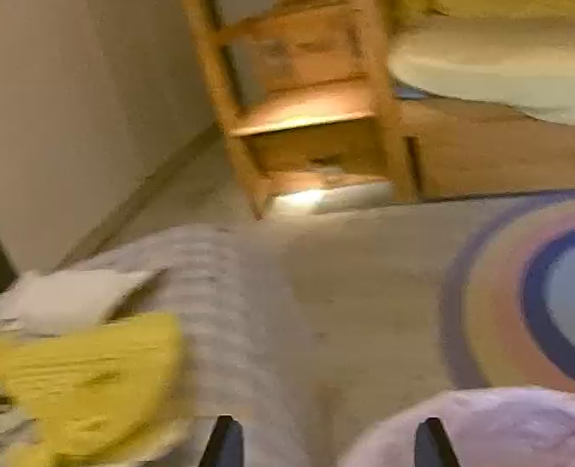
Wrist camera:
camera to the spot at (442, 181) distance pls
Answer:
The depth at the spot at (442, 181) is 134.6 centimetres.
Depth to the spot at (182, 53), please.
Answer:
The z-distance from the camera to the spot at (182, 53) is 240.3 centimetres.
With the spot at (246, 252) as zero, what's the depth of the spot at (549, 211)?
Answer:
From the viewpoint, the spot at (549, 211) is farther than the spot at (246, 252) by approximately 60.2 centimetres.
